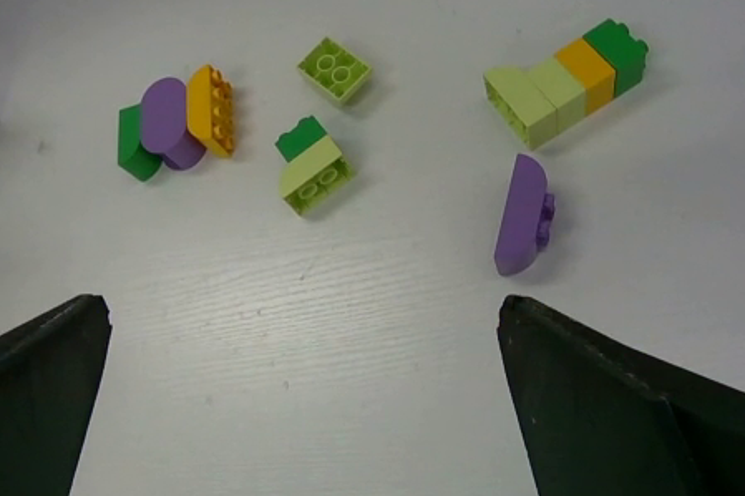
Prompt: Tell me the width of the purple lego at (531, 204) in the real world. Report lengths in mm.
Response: The estimated width of the purple lego at (531, 204) is 26 millimetres.

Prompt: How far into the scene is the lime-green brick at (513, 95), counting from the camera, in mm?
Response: The distance between the lens and the lime-green brick at (513, 95) is 377 millimetres.

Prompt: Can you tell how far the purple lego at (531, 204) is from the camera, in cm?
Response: In this image, the depth of the purple lego at (531, 204) is roughly 34.9 centimetres.

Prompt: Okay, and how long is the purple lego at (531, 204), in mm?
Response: From one end to the other, the purple lego at (531, 204) is roughly 60 millimetres.

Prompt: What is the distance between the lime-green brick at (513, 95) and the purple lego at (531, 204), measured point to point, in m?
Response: The lime-green brick at (513, 95) and the purple lego at (531, 204) are 0.070 metres apart.

